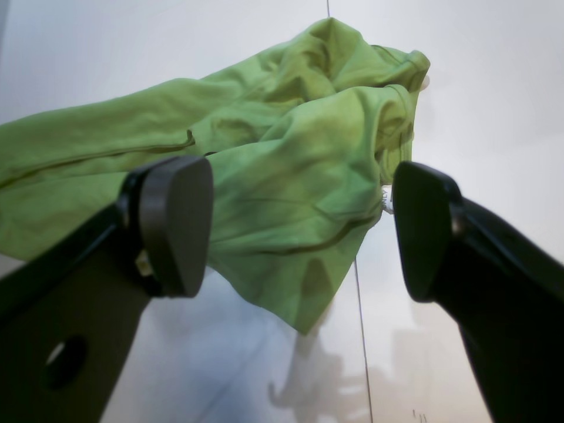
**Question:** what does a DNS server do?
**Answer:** Translates domain names into IP addresses

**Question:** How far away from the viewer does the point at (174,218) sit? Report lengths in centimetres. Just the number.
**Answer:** 8.0

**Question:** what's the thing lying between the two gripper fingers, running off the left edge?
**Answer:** It's a crumpled piece of green cloth, possibly a garment.

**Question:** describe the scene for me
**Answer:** A rumpled green fabric item lies across a pale, glossy surface with a thin dark seam running through it. Two dark, blurry gripper fingers reach in from the lower left and lower right. The rest of the surface is mostly clear, with some soft reflections.

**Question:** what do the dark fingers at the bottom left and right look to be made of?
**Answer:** They look like black plastic or rubber.

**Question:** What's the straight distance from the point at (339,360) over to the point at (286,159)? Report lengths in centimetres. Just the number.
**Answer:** 15.4

